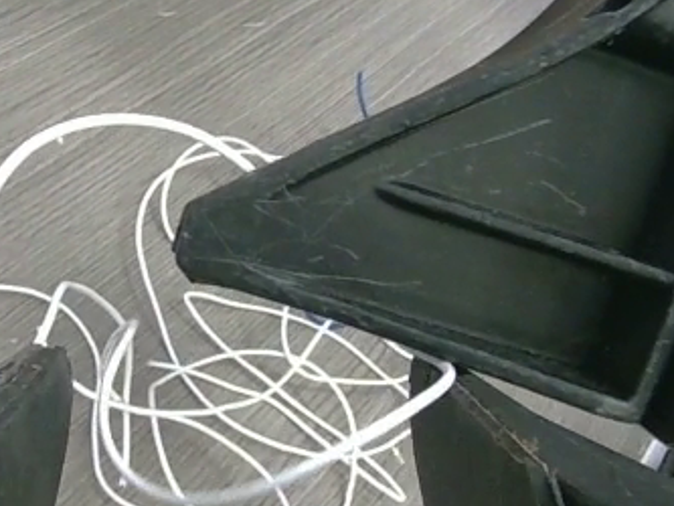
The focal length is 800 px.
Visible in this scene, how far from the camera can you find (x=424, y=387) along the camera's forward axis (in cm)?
14.2

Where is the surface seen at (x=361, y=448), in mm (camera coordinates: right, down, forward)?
(9, 81, 329)

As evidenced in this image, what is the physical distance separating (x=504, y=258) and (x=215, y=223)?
4.9 cm

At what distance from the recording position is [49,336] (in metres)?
0.286

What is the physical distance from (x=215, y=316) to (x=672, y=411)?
220 mm

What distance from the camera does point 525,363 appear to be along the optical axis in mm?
136

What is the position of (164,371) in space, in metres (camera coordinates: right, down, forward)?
(-0.067, 0.046, 0.302)

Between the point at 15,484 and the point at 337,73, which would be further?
the point at 337,73

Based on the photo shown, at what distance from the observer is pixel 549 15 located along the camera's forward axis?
0.502ft

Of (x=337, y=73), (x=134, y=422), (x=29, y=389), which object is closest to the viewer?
(x=29, y=389)

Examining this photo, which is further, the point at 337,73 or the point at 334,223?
the point at 337,73

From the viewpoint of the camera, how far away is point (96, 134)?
13.14 inches

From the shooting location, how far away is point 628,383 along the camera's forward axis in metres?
0.132

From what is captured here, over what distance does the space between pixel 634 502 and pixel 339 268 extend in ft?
0.220

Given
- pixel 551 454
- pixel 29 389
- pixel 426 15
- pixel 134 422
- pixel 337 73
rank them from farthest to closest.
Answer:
1. pixel 426 15
2. pixel 337 73
3. pixel 134 422
4. pixel 29 389
5. pixel 551 454

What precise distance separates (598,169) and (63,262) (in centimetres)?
22.3

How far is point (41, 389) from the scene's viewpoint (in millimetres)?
125

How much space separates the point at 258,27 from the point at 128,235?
146 millimetres

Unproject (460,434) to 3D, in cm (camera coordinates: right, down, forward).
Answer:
(1.8, 2.6, 11.8)

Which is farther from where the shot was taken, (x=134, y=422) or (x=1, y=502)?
(x=134, y=422)

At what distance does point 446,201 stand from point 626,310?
0.115ft

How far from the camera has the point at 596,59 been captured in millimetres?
134

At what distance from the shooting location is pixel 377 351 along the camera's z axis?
13.94 inches
